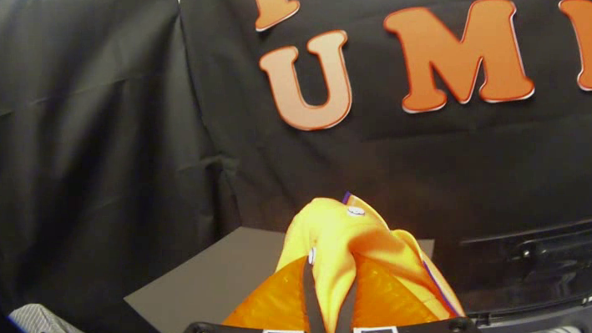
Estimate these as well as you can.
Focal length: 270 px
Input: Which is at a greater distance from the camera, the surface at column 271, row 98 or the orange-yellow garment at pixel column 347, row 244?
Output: surface at column 271, row 98
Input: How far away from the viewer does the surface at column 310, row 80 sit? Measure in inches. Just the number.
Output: 30.0
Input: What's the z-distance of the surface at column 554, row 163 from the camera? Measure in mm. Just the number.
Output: 476
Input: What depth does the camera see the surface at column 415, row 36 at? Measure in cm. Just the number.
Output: 56.4
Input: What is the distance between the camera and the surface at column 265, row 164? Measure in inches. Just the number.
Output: 38.3
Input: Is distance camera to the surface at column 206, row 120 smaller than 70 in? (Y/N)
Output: Y.
